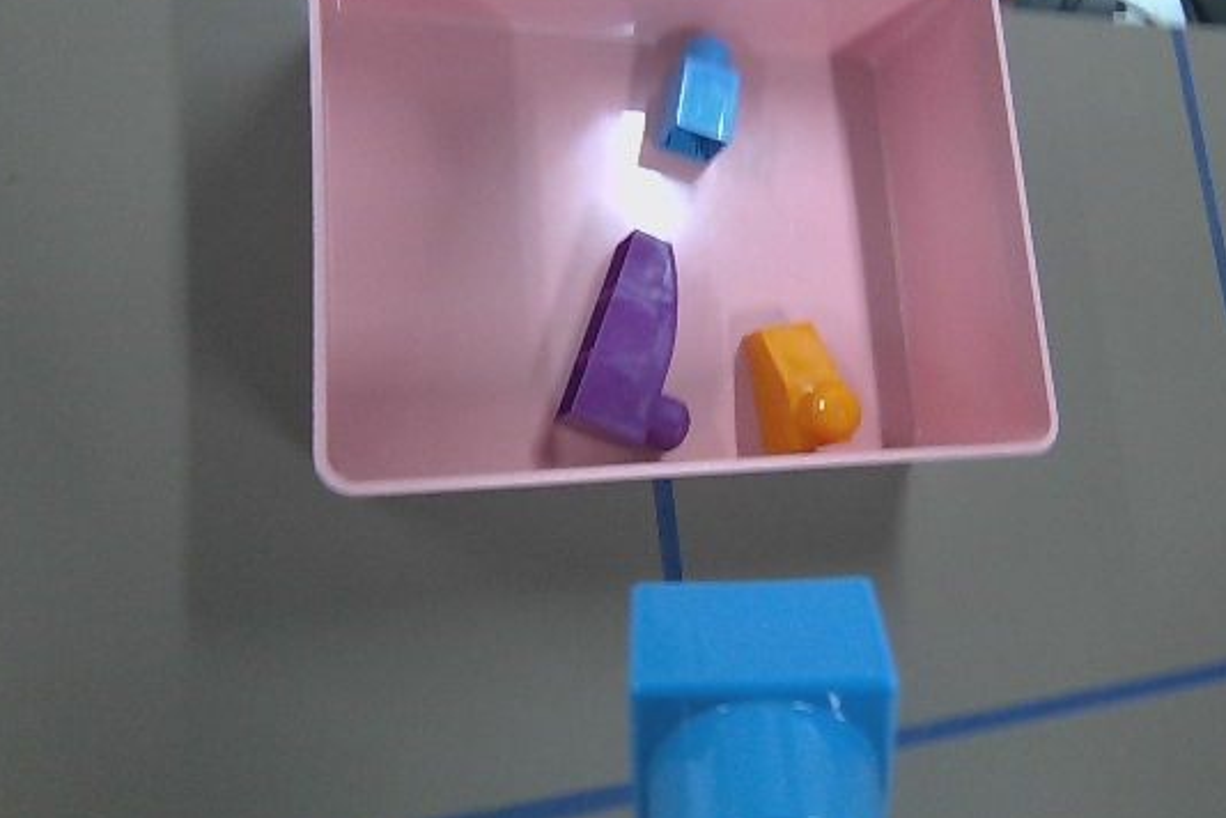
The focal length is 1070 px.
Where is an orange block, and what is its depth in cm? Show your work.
Position in the image: (809, 407)
Edges: (756, 395), (842, 379)
Size in pixels = sqrt((842 - 756)^2 + (395 - 379)^2) = 87 px
Actual size: about 4.4 cm
Distance from the camera = focal length * actual size / size in pixels = 1070 * 4.4 / 87 = 54.1 cm
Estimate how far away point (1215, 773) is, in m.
0.601
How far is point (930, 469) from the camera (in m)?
0.578
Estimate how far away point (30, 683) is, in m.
0.413
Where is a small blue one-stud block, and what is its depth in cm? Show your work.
Position in the image: (696, 125)
Edges: (687, 155), (724, 44)
Size in pixels = sqrt((724 - 687)^2 + (155 - 44)^2) = 117 px
Actual size: about 6.0 cm
Distance from the camera = focal length * actual size / size in pixels = 1070 * 6.0 / 117 = 54.9 cm
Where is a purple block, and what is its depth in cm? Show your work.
Position in the image: (616, 400)
Edges: (615, 439), (676, 270)
Size in pixels = sqrt((676 - 615)^2 + (439 - 270)^2) = 180 px
Actual size: about 8.7 cm
Distance from the camera = focal length * actual size / size in pixels = 1070 * 8.7 / 180 = 51.7 cm
